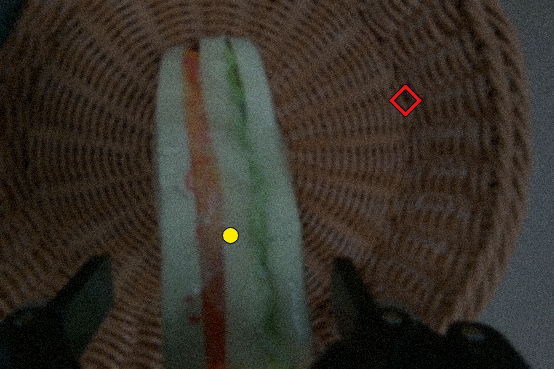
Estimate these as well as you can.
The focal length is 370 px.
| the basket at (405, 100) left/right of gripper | Right. |
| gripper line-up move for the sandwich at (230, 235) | 0.5 cm right and 2.6 cm up. |
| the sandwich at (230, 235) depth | 12.9 cm. |
